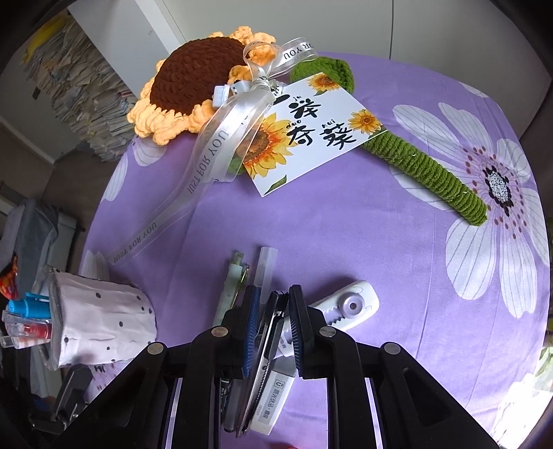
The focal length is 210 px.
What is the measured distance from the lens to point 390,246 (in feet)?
0.440

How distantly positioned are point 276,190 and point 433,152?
153mm

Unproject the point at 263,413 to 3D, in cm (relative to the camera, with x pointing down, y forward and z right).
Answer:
(11.8, 10.5, -0.8)

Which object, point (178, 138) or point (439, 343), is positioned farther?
point (178, 138)

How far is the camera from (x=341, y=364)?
61 millimetres

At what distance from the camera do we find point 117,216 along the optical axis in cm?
20.3

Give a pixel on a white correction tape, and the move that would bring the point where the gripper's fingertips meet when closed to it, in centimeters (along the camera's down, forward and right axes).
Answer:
[349, 307], offset (0.5, -1.7, 4.2)

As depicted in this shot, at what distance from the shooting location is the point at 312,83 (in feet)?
0.498

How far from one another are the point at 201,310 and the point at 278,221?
0.089 metres

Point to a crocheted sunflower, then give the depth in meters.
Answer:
(187, 86), 0.163 meters

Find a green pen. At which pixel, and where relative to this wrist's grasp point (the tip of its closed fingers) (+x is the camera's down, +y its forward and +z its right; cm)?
[232, 290], offset (0.1, 1.2, -3.0)

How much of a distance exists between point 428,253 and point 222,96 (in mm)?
210

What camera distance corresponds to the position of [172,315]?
0.493 feet

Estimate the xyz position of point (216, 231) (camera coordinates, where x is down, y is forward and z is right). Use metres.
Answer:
(-0.004, 0.165, -0.046)

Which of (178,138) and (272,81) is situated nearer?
(272,81)

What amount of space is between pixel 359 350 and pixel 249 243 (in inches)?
4.21

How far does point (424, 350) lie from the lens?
0.343 feet

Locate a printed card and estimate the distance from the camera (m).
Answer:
[311,131], 0.143 m

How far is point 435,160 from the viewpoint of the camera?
143 mm

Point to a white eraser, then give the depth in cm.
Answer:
(273, 397), 10.9 cm

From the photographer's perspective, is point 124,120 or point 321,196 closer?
point 321,196

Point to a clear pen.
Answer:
(266, 269)

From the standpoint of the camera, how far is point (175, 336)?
0.473ft
